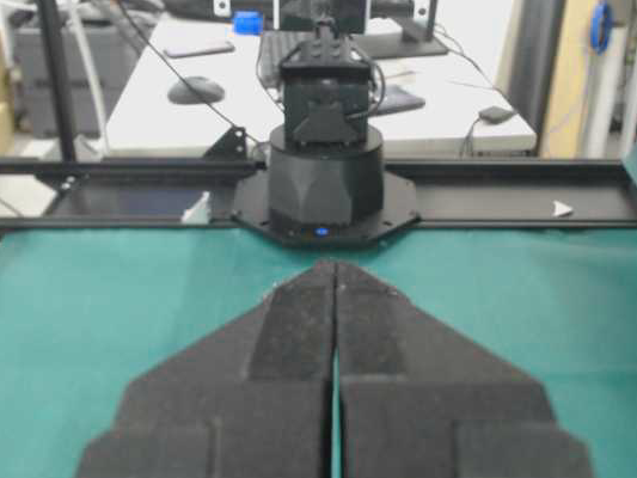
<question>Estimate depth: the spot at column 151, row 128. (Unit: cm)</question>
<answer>108.8 centimeters</answer>
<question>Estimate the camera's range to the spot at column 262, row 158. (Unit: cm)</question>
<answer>94.6 centimeters</answer>
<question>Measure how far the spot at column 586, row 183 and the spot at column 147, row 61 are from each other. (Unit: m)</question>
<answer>0.801 meters</answer>
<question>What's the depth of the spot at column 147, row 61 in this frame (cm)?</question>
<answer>137.5 centimeters</answer>
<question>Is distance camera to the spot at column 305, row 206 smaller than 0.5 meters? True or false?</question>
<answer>False</answer>
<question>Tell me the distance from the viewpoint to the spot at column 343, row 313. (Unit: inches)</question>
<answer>5.1 inches</answer>
